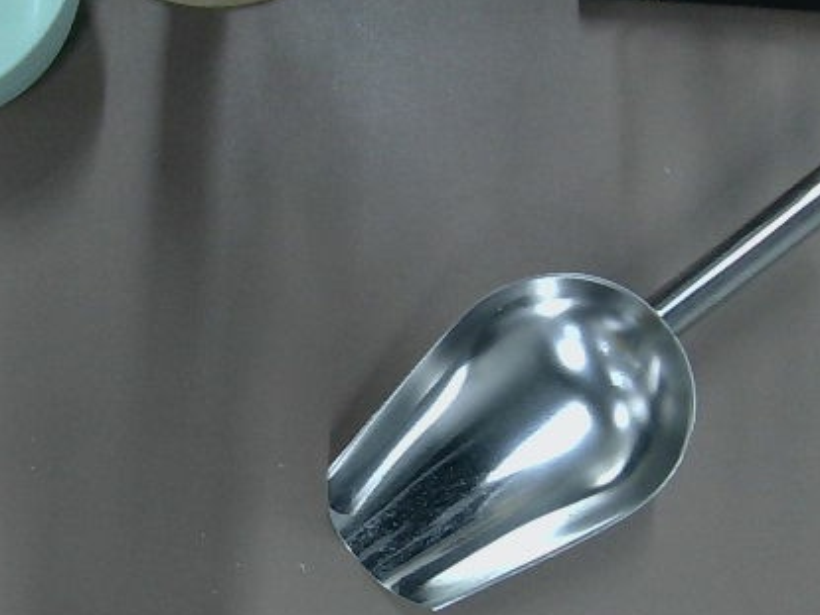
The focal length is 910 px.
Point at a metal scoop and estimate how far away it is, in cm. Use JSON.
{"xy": [544, 420], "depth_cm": 35.6}
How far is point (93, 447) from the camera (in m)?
0.388
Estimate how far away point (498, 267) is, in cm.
38.6
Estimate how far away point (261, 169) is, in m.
0.392
